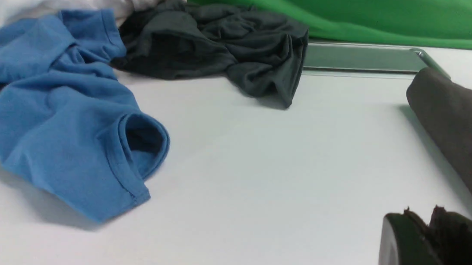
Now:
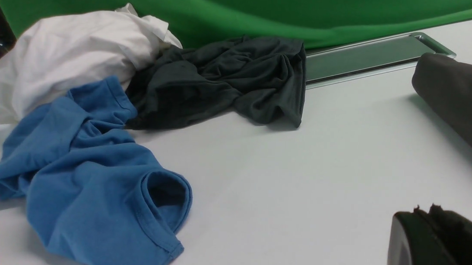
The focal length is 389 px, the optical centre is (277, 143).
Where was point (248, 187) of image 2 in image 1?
[227, 153]
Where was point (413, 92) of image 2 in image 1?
[405, 103]
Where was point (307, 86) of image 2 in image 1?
[303, 72]
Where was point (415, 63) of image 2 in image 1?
[411, 76]
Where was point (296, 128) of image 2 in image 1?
[285, 108]
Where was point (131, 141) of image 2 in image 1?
[115, 79]
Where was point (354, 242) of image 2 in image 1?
[323, 228]
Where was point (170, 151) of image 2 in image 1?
[153, 99]
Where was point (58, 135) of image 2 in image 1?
[39, 53]
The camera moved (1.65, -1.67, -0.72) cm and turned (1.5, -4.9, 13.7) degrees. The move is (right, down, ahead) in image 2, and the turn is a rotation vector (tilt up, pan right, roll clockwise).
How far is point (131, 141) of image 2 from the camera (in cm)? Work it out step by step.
Match in image 1: (115, 79)
Lens distortion: small
With the camera's turn undone = (115, 79) rotated by (-1.5, 4.9, -13.7) degrees = (144, 126)
Parallax in y = 126 − 141 = -15 px
Pixels from centre = 126 − 143 = -17 px
Depth = (focal length × move down − pixels from centre × move ahead) ÷ parallax = (389 × (-1.67) − (-17) × (-0.72)) ÷ (-15) = (-649.63 − 12.24) ÷ (-15) = -661.87 ÷ (-15) = 44.1 cm
